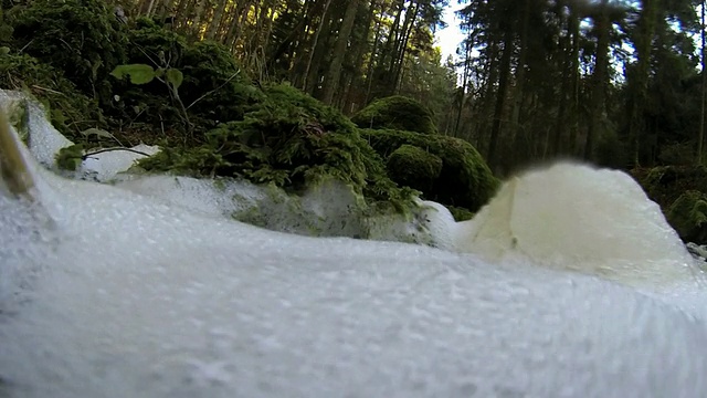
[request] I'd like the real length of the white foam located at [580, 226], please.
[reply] Approximately 312 mm.
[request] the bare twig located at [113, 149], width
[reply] Looks like 4 mm.
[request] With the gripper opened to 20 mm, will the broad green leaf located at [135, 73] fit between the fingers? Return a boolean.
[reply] False
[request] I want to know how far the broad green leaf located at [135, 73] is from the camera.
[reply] It's 1173 mm away.
